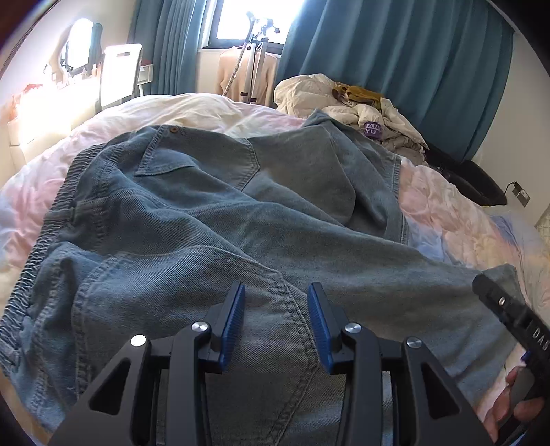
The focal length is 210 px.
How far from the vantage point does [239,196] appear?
0.210 meters

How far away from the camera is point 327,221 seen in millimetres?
226

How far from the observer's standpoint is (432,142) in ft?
3.947

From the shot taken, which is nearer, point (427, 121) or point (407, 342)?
point (407, 342)

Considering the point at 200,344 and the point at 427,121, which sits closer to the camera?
the point at 200,344

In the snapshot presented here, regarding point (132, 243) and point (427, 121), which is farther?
point (427, 121)

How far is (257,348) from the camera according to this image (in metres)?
0.104

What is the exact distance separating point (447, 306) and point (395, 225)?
0.445 feet

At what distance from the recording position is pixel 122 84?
0.720m

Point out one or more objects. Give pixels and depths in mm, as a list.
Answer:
- jeans (213, 220): 175 mm

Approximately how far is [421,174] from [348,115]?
0.573 m

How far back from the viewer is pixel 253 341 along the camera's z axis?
106 mm

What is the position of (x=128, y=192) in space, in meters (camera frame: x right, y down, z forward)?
(-0.131, -0.038, 0.154)

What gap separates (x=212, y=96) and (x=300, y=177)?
381 millimetres

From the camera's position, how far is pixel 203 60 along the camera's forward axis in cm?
110.6

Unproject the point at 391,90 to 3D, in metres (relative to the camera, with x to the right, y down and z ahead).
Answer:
(0.803, -0.992, 1.022)

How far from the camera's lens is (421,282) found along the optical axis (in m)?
0.192

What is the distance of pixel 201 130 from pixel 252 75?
0.995 meters
